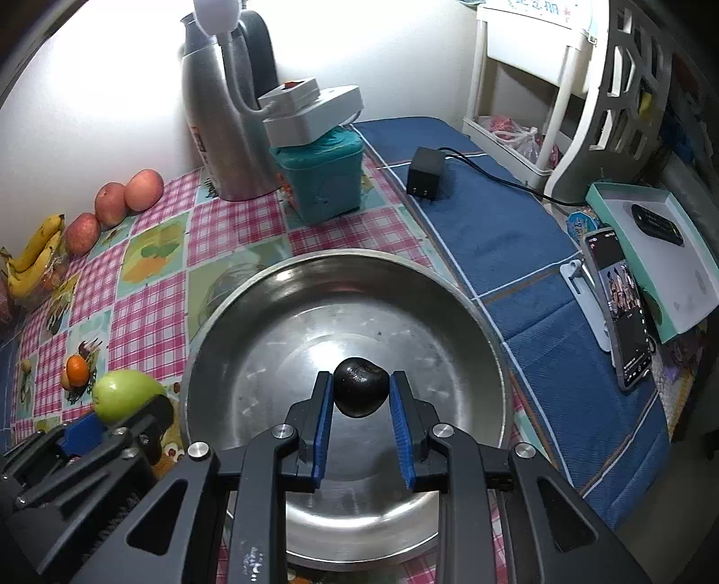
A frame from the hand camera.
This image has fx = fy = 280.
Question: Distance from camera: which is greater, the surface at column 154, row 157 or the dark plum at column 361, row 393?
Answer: the surface at column 154, row 157

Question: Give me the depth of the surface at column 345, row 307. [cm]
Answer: approx. 23.1 centimetres

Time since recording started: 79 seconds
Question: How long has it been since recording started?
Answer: It has been 79 seconds since recording started.

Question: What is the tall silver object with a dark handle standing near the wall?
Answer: A metal jug or flask

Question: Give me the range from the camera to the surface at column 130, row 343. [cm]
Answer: approx. 22.0 centimetres

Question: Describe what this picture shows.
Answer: A gripper holds a dark round object over a large metal basin on a patterned tablecloth, with fruit, a silver jug and a phone around it.

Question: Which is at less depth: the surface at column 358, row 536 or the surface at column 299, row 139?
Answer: the surface at column 358, row 536

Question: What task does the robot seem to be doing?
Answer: It seems to be moving a piece of fruit into or out of a metal basin.

